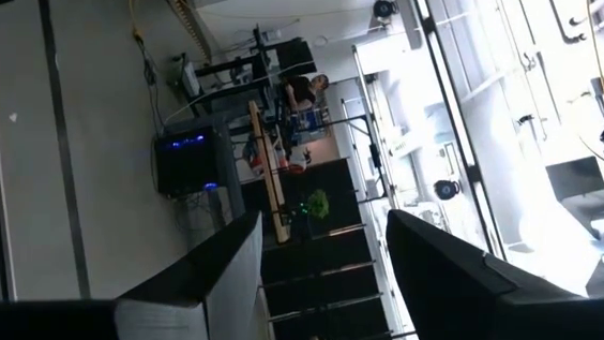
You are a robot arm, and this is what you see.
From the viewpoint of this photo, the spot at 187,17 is 438.1 centimetres away.
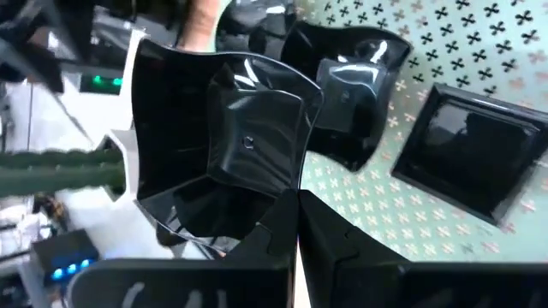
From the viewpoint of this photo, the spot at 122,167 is 48.4 centimetres away.
